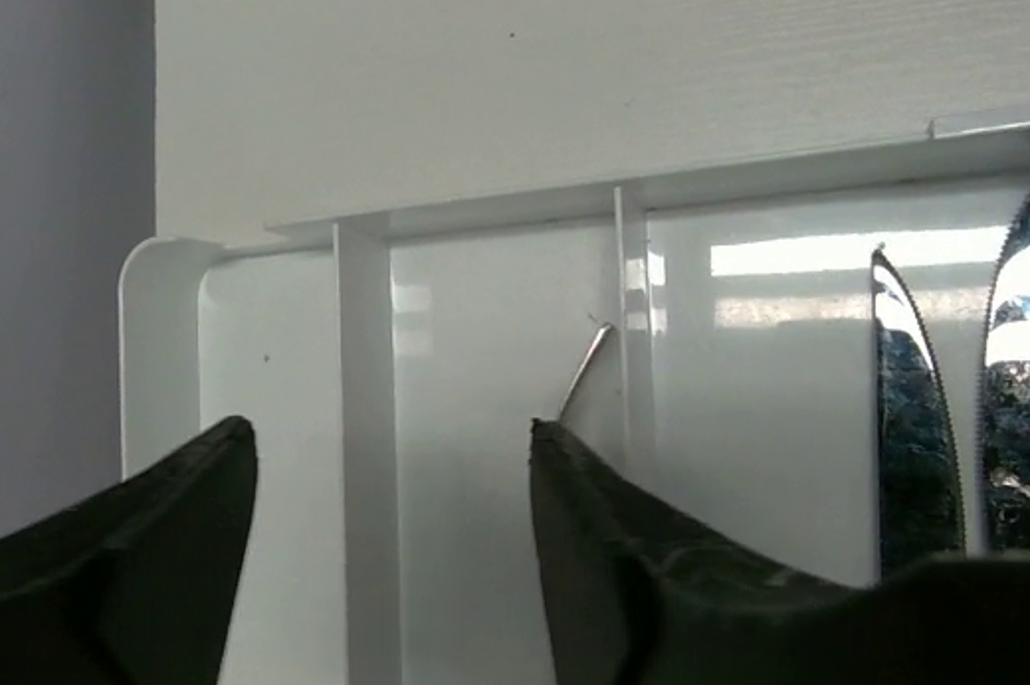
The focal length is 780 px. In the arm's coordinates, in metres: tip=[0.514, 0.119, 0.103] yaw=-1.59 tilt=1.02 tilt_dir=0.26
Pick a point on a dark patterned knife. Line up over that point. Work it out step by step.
Dark patterned knife: pixel (920, 488)
Spot straight below the gripper: (523, 425)
Error right in the picture ≈ 0.099 m
Error up in the picture ≈ -0.014 m
Picture right, in the arm's axes = (cos(yaw), sin(yaw)) = (cos(-1.59), sin(-1.59)) = (-0.019, -1.000)
Picture up, in the arm's axes = (-sin(yaw), cos(yaw)) = (1.000, -0.019)
Move = error right × picture right + error up × picture up = 0.099 × (-0.019, -1.000) + (-0.014) × (1.000, -0.019) = (-0.016, -0.099) m
Target = tip + move = (0.514, 0.119) + (-0.016, -0.099) = (0.498, 0.020) m
Distance to move = √((-0.016)² + (-0.099)²) = 0.100 m
Lined up before the move (within 0.02 m)? 0.100 ≥ 0.02, so no
